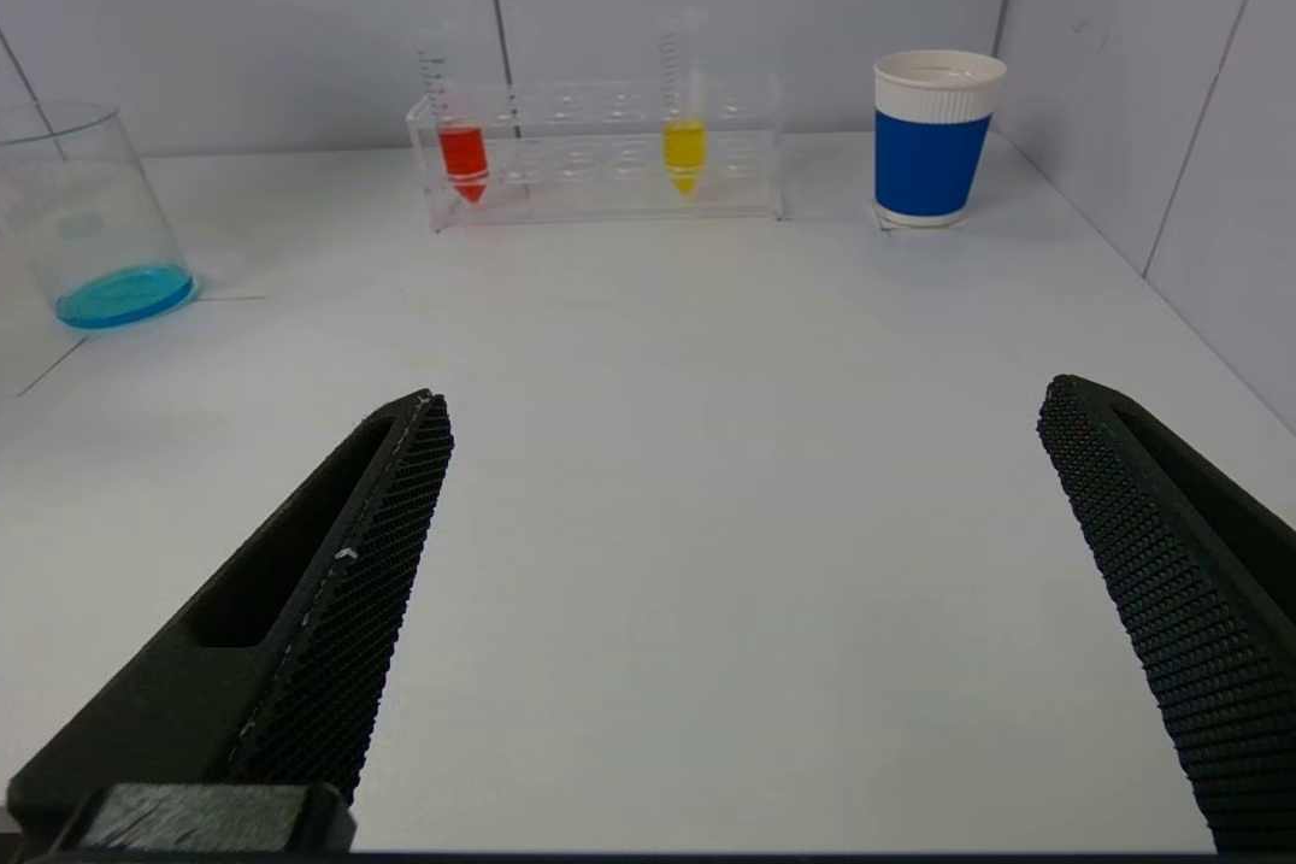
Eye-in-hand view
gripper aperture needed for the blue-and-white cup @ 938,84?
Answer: 63 mm
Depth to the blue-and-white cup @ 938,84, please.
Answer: 443 mm
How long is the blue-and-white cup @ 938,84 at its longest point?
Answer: 109 mm
